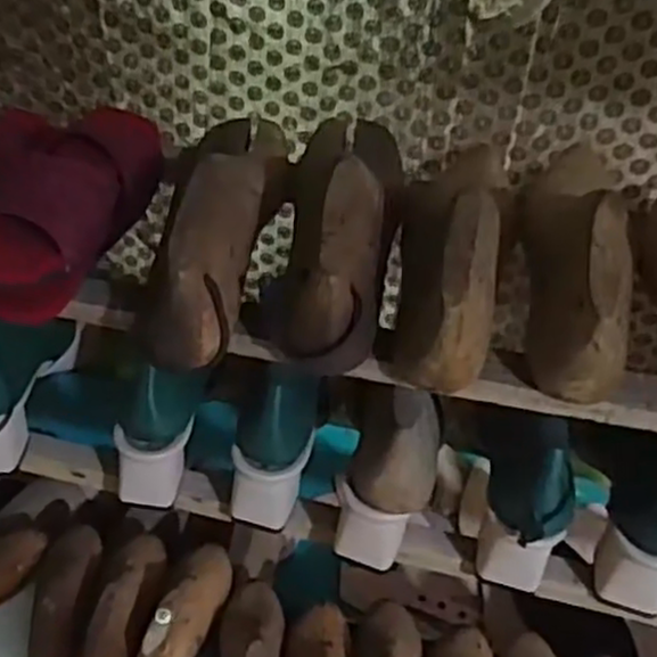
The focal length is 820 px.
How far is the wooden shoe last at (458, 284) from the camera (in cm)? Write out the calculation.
Opposite edges: (465, 149), (443, 394)
Real span ≈ 16.1 cm
Apparent span = √((465 - 443)² + (394 - 149)²) = 246 px
Distance = focal length × real span / apparent span = 820 × 16.1 / 246 = 53.7 cm
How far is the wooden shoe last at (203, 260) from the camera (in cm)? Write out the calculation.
Opposite edges: (250, 118), (182, 371)
Real span ≈ 18.0 cm
Apparent span = √((250 - 182)² + (371 - 118)²) = 262 px
Distance = focal length × real span / apparent span = 820 × 18.0 / 262 = 56.3 cm
